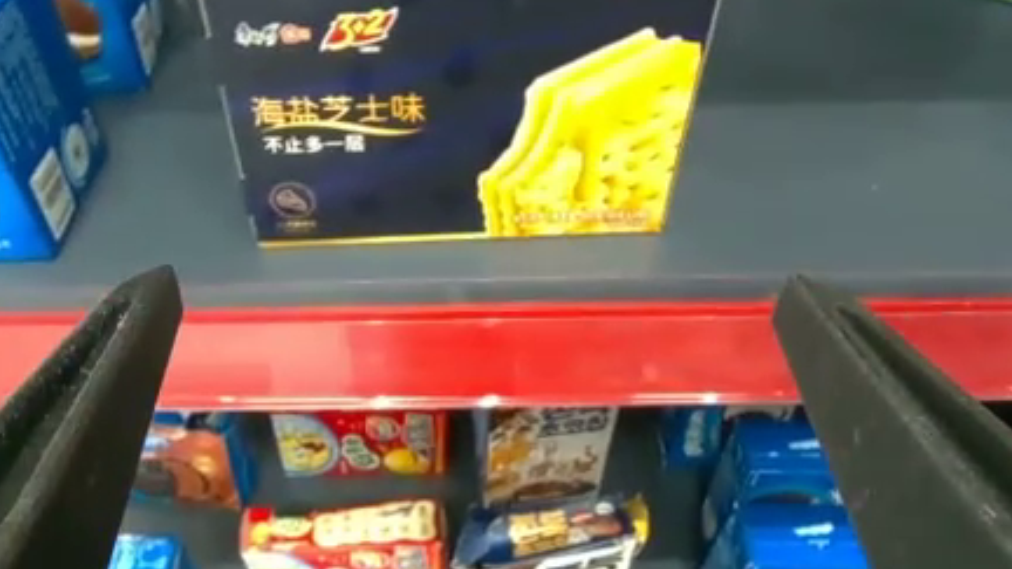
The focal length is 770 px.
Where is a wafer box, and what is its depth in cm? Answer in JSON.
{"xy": [460, 69], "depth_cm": 24.7}
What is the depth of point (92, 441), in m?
0.09
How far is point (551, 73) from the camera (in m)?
0.25
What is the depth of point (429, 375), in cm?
28.5
